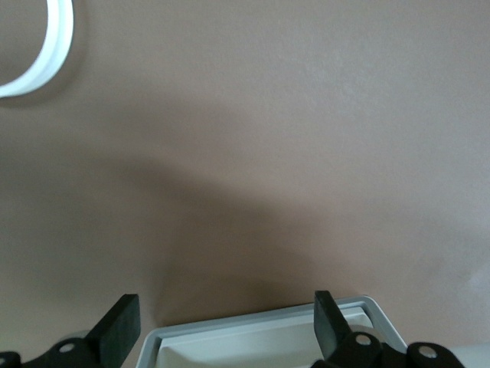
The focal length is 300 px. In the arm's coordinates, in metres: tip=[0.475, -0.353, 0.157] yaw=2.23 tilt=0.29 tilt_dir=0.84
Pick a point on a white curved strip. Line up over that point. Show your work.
White curved strip: at (51, 57)
Spot straight below the gripper: (229, 190)
Error right in the image ≈ -0.145 m
Error up in the image ≈ 0.133 m
Image right, in the arm's axes = (cos(yaw), sin(yaw)) = (cos(2.23), sin(2.23)) = (-0.612, 0.790)
Image up, in the arm's axes = (-sin(yaw), cos(yaw)) = (-0.790, -0.612)
Move = error right × image right + error up × image up = -0.145 × (-0.612, 0.790) + 0.133 × (-0.790, -0.612) = (-0.016, -0.196) m
Target = tip + move = (0.475, -0.353) + (-0.016, -0.196) = (0.459, -0.549) m
Length of the move = √((-0.016)² + (-0.196)²) = 0.197 m
Lined up to begin with (within 0.02 m)? 0.197 ≥ 0.02, so no
